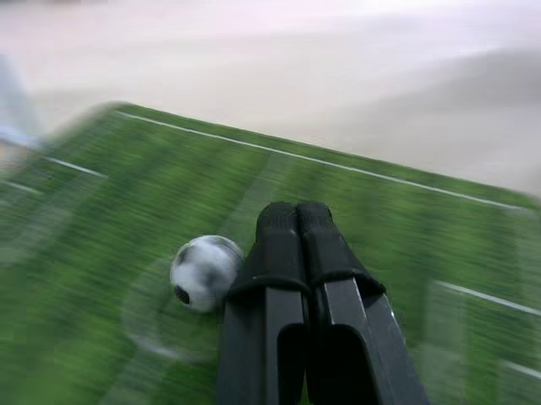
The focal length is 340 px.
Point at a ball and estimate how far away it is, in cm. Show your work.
Pixel: (205, 266)
Edge pixels: (185, 306), (220, 236)
Size in the image = sqrt((220 - 185)**2 + (306 - 236)**2) = 78 px
True size ~ 2.4 cm
Depth = focal length * true size / size in the image = 340 * 2.4 / 78 = 10.5 cm
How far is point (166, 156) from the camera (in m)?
0.170
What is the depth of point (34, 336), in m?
0.102
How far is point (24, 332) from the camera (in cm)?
10.4
